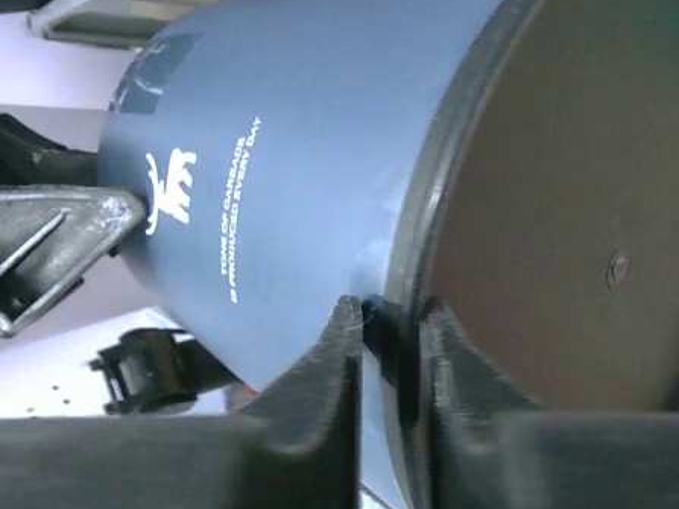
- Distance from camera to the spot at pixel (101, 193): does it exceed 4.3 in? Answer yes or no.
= Yes
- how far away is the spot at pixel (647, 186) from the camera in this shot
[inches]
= 7.7
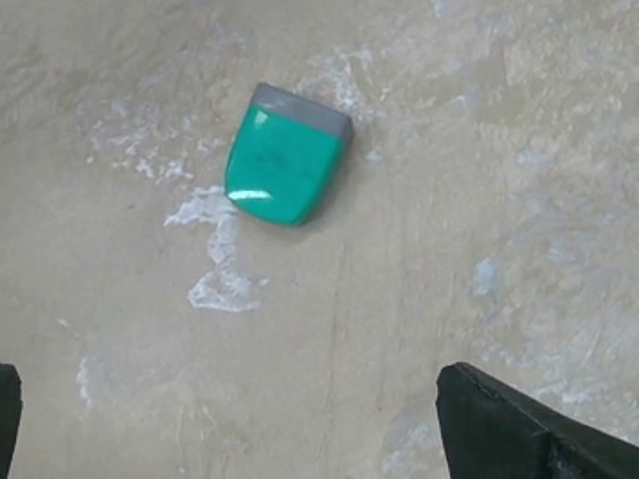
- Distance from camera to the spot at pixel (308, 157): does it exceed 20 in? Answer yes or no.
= No
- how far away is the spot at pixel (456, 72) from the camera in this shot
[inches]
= 12.4
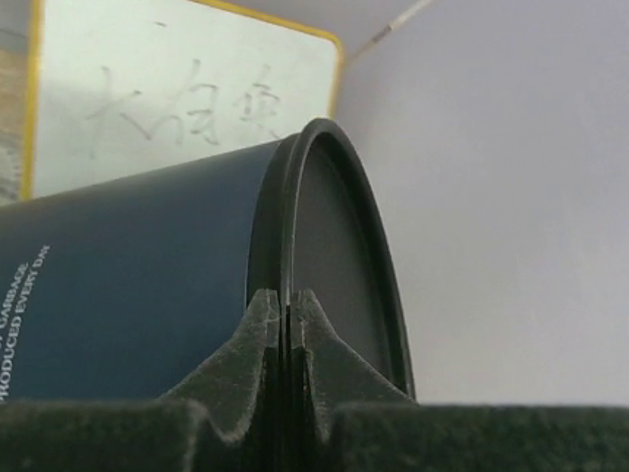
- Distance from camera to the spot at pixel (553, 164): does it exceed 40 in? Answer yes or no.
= No
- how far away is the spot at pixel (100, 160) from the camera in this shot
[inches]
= 17.2
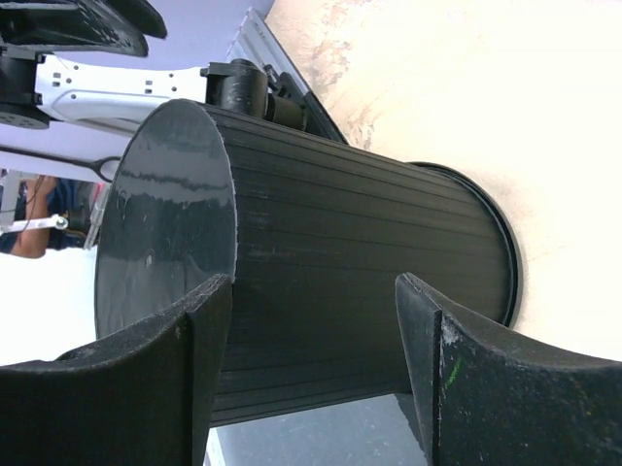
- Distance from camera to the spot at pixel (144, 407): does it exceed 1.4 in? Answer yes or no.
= Yes
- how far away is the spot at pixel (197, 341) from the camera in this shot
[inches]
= 4.0
